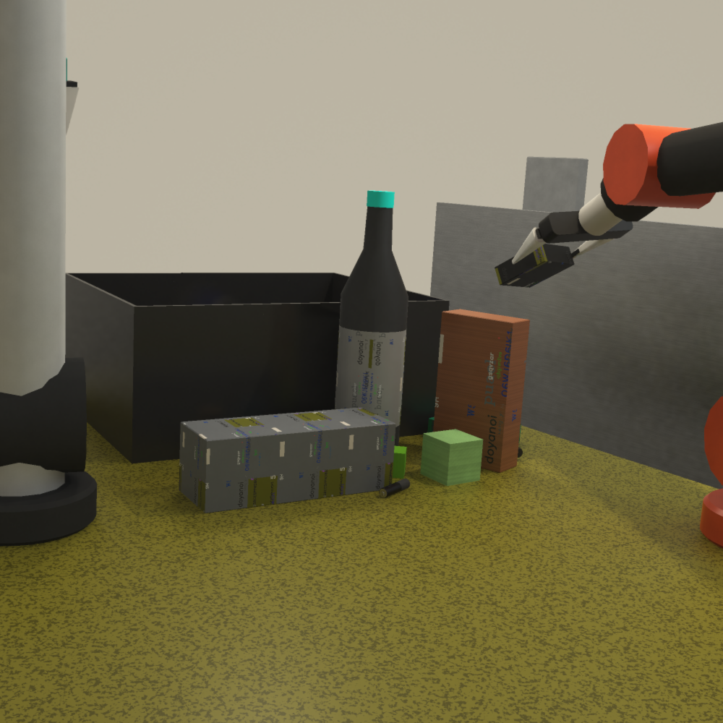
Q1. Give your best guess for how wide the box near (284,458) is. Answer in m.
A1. Approximately 0.094 m

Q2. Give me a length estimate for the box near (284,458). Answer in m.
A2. Approximately 0.216 m

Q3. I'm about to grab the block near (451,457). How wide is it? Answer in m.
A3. Approximately 0.064 m

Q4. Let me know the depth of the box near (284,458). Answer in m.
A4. Approximately 0.950 m

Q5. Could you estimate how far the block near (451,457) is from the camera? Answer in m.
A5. Approximately 1.039 m

